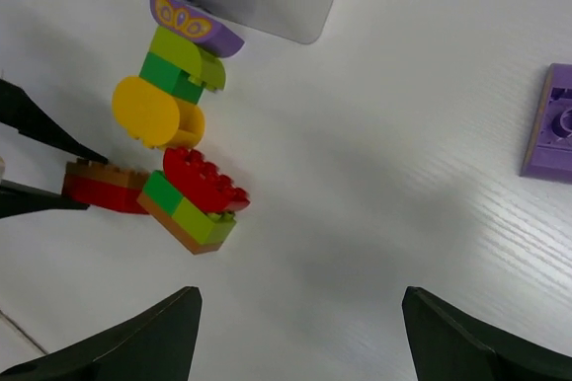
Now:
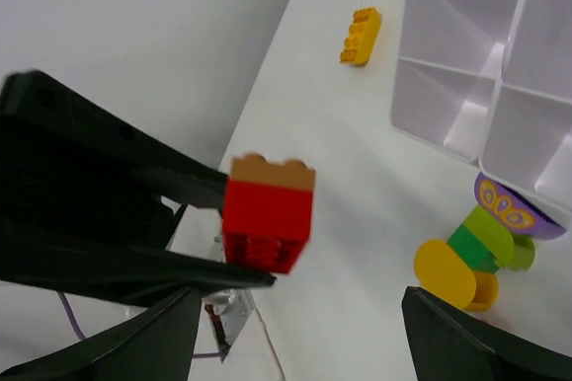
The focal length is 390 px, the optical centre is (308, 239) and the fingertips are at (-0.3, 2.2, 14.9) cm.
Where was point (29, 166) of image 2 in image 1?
out of view
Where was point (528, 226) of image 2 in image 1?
[207, 32]
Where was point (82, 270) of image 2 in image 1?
out of view
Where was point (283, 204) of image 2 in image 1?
out of view
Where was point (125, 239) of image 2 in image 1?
out of view
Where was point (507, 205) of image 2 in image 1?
[185, 17]
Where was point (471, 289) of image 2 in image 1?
[175, 115]
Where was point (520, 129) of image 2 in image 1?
out of view
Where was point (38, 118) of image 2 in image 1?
out of view
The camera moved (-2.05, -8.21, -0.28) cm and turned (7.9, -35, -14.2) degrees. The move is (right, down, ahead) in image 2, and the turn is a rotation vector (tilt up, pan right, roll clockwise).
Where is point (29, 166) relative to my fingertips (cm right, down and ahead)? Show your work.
Same point in image 1: out of view, so can't triangulate
Estimated depth ≈ 16.2 cm
Right of the camera ≈ -11.8 cm
Down from the camera ≈ -3.1 cm
Offset = (right, down, depth) − fingertips = (-11.8, -3.1, 16.2) − (-0.3, 2.2, 14.9) = (-11.5, -5.3, 1.3) cm
Would closing now pinch that exact spot? no
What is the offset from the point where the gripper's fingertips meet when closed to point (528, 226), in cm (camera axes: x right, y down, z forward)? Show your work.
Same point in image 1: (207, 32)
Lens distortion: small
Without the rotation = (207, 32) rotated by (-7.9, 35, 14.2) degrees = (500, 98)
Disparity in y = 98 − 226 = -128 px
Pixels from centre = 98 − 239 = -141 px
Depth = (focal length × move down − pixels from centre × move ahead) ÷ disparity = (390 × (-8.21) − (-141) × (-0.28)) ÷ (-128) = (-3201.9 − 39.48) ÷ (-128) = -3241.38 ÷ (-128) = 25.3 cm
Right of the camera = (x − centre x) × depth ÷ focal length = (528 − 308) × 25.3 ÷ 390 = 14.3 cm
Down from the camera = (y − centre y) × depth ÷ focal length = (226 − 239) × 25.3 ÷ 390 = -0.8 cm
Offset = (right, down, depth) − fingertips = (14.3, -0.8, 25.3) − (-0.3, 2.2, 14.9) = (14.6, -3.0, 10.4) cm
Would closing now pinch that exact spot? no
